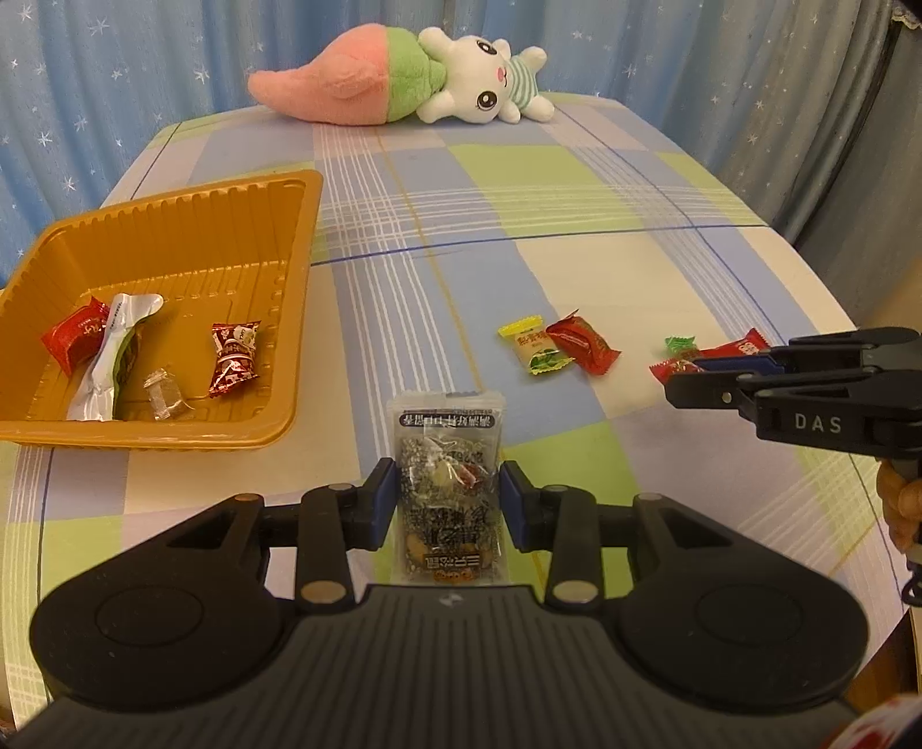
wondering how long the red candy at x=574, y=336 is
My estimate is 45 mm.
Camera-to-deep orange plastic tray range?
The deep orange plastic tray sits about 295 mm away.
